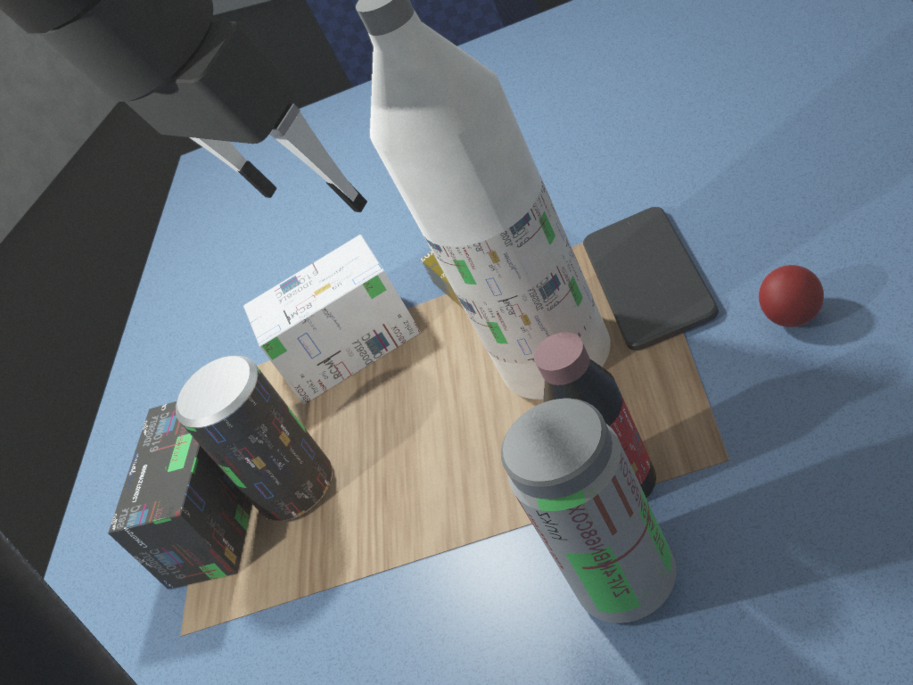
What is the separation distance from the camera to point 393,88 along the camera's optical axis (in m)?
0.614

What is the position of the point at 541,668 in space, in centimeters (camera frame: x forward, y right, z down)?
(61.7, 5.1, 19.4)

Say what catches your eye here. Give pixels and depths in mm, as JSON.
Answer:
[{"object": "box", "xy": [330, 319], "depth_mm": 839}, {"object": "jar", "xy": [589, 509], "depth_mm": 538}]

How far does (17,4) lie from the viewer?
1.520ft

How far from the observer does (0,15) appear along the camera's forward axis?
10.802ft

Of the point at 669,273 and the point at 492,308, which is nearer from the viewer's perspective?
the point at 492,308

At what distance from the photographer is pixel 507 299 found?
2.294 ft

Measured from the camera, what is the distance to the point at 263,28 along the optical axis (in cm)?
363.9

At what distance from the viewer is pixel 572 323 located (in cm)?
73.0

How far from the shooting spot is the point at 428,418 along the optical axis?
0.803 meters

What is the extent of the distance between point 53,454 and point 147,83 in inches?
79.64

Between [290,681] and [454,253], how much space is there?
0.988 feet

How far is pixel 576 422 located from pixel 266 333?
1.197 ft

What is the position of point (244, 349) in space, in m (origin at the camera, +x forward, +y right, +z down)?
(0.968, -0.197, 0.006)

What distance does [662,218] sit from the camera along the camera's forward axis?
2.772 ft

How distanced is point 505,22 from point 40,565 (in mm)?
1421

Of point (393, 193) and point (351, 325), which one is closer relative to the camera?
point (351, 325)

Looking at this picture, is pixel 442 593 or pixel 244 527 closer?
pixel 442 593
